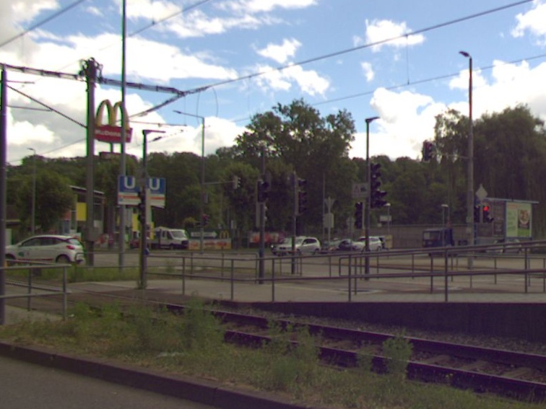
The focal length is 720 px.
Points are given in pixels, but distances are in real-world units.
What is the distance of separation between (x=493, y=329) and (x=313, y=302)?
566 centimetres

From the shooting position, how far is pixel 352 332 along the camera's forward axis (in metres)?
12.2

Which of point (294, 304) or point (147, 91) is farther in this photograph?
point (147, 91)

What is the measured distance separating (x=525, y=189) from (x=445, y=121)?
37.6 ft

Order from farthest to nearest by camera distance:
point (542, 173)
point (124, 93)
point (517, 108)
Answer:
1. point (517, 108)
2. point (542, 173)
3. point (124, 93)

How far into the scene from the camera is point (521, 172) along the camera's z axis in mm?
62985

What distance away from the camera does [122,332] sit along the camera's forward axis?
423 inches

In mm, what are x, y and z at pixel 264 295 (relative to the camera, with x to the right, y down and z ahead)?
(-140, 2250, 18655)

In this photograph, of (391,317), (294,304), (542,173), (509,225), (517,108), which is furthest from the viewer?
(517,108)

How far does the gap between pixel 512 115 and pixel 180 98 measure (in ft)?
145

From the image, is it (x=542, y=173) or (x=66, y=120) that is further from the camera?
(x=542, y=173)

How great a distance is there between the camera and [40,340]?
390 inches

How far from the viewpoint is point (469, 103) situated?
3708 cm

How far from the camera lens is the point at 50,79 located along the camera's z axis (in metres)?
28.6

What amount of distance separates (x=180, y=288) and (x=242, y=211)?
5135cm

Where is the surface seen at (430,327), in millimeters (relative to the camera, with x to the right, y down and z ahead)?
(2590, 1976, 11632)

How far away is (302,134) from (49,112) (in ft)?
173

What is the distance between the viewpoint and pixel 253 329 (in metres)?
12.9

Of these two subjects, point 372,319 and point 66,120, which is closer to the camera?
point 372,319

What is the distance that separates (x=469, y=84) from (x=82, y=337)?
104 feet

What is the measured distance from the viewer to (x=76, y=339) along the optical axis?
33.4 feet

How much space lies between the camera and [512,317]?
1033cm

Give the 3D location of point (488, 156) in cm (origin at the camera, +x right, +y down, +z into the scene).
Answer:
(1973, -433, 6376)
